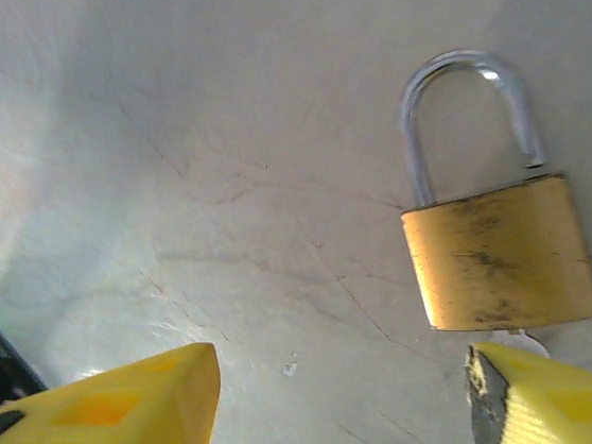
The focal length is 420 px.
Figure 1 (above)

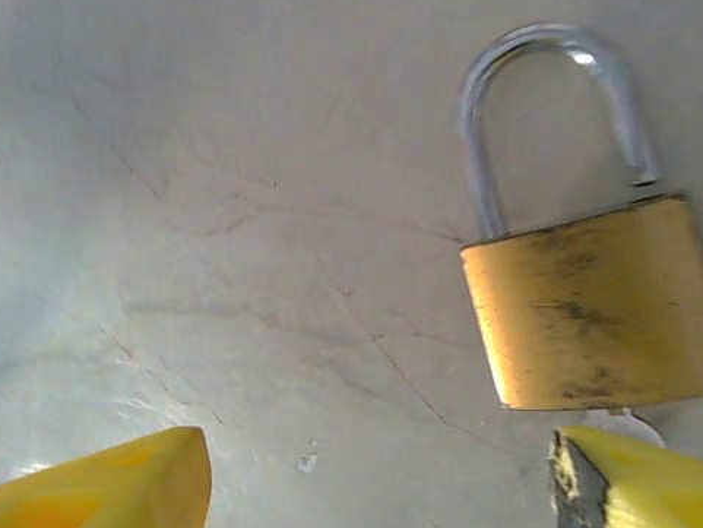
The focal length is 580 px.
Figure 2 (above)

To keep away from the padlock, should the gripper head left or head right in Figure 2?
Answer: Left.
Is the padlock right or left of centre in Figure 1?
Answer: Right.
